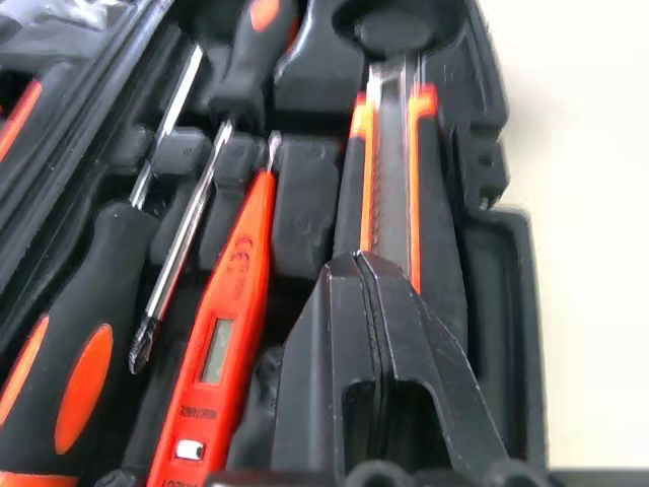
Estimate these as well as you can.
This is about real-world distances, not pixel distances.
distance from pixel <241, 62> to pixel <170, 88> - 0.033 meters
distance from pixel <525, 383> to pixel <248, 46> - 0.156 meters
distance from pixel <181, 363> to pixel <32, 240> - 0.058 meters
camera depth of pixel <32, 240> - 0.117 meters
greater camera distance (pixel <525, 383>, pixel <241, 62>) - Pixel <241, 62>
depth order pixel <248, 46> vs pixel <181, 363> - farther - Pixel <248, 46>
